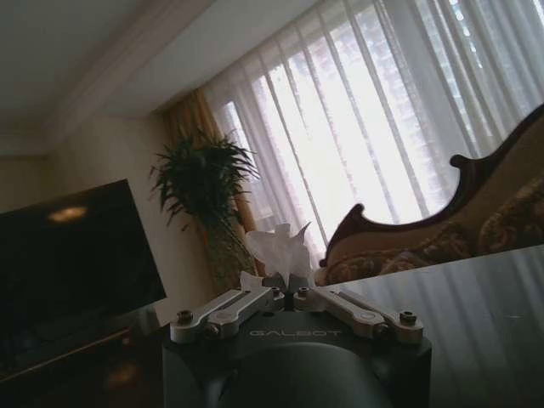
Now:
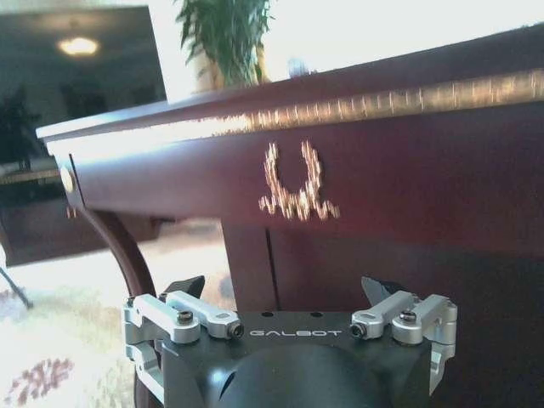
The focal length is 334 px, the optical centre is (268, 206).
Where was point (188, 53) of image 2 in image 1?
[169, 214]
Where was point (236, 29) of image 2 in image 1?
[210, 186]
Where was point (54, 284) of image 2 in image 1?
out of view
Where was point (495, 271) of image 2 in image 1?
out of view
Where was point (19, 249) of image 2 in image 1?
out of view
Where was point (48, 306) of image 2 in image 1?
out of view
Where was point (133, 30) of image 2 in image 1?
[115, 202]
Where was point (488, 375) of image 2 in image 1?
out of view
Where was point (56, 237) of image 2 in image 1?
out of view
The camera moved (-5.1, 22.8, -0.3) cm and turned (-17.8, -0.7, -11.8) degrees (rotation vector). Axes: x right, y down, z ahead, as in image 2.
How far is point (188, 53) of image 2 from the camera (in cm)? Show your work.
In image 1: (169, 214)
Lens distortion: small
Corrected for the turn = (169, 214) rotated by (17.8, 0.7, 11.8) degrees = (180, 87)
Disparity in y = 87 - 53 = 34 px
Pixels from centre = 87 - 206 = -119 px
Depth = (focal length × move down - pixels from centre × move ahead) / disparity = (334 × 22.8 - (-119) × (-0.3)) / 34 = (7615.2 - 35.7) / 34 = 7579.5 / 34 = 222.9 cm
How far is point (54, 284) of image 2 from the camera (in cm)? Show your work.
In image 1: out of view, so can't triangulate
Depth by eye ≈ 187.9 cm
